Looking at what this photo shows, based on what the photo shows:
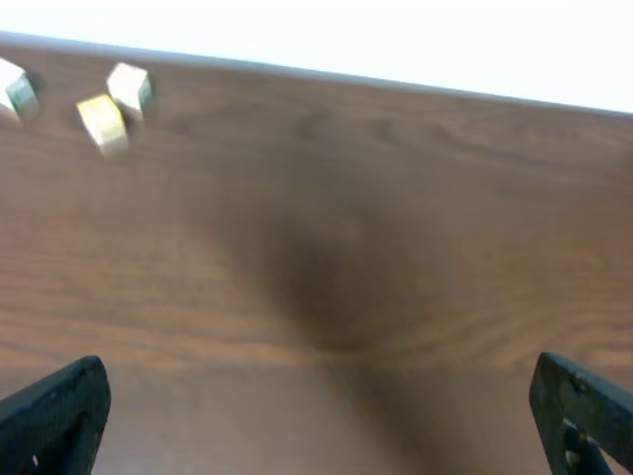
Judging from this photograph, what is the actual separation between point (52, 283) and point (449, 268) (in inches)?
14.55

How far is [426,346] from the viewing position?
0.399 m

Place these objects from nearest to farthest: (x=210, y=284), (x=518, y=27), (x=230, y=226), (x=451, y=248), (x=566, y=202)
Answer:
(x=210, y=284)
(x=230, y=226)
(x=451, y=248)
(x=518, y=27)
(x=566, y=202)

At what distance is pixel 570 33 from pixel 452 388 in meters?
0.420

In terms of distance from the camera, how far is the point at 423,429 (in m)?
0.365

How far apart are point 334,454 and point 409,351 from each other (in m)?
0.111

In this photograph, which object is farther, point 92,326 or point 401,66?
point 401,66

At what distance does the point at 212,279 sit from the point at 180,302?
0.116 ft

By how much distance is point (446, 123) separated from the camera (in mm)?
533

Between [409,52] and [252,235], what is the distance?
0.295 metres

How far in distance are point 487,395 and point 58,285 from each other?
389 mm

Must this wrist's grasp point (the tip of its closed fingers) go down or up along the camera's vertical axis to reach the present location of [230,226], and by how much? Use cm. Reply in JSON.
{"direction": "up", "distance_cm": 4.5}

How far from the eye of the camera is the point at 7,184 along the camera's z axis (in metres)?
0.388

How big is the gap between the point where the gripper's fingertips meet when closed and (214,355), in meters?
0.284

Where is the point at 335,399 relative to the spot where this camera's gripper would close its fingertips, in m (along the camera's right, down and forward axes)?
(0.018, 0.102, 0.267)

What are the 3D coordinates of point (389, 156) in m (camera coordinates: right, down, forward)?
(0.084, -0.093, 0.491)

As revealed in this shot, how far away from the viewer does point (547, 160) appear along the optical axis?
540 millimetres

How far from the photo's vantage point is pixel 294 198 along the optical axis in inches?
17.40

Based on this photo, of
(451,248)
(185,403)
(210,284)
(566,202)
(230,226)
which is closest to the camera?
(185,403)

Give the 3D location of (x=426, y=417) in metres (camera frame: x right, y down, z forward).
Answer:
(0.095, 0.156, 0.370)

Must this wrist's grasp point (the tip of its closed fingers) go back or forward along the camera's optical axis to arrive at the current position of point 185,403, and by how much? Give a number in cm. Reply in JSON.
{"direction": "forward", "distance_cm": 24.3}

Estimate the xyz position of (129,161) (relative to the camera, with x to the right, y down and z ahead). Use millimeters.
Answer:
(-186, -76, 423)

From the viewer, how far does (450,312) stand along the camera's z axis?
419mm

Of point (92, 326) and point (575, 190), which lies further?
point (575, 190)

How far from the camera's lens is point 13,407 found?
0.227 ft

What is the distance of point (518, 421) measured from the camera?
384mm

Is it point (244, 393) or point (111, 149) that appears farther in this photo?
point (111, 149)
